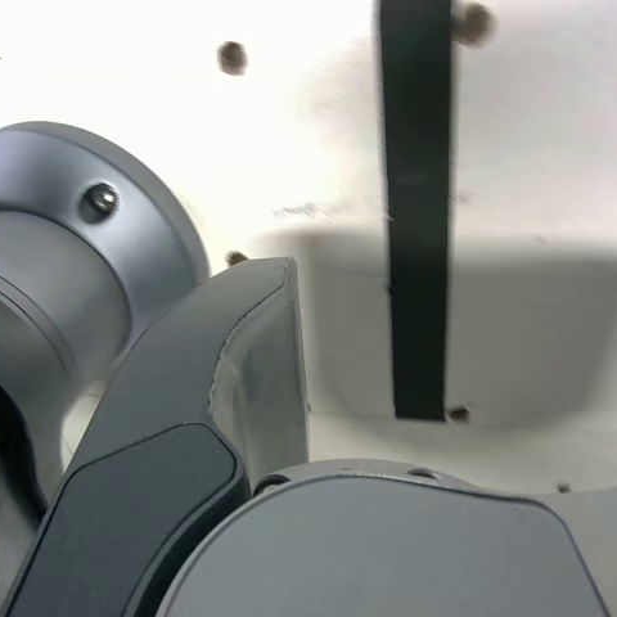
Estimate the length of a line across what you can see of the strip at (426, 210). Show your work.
Physical size ≈ 1.9 cm
Endpoints: (387, 210), (450, 210)
Apparent size = 450 − 387 = 63 px
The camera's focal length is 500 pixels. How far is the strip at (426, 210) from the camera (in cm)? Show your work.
Distance = focal length × physical size ÷ apparent size = 500 × 1.9 ÷ 63 = 15.1 cm
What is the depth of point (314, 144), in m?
0.150
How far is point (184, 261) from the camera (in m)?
0.173
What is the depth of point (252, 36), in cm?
13.7
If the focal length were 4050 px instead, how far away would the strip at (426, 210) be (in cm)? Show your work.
Distance = focal length × physical size ÷ apparent size = 4050 × 1.9 ÷ 63 = 122.1 cm
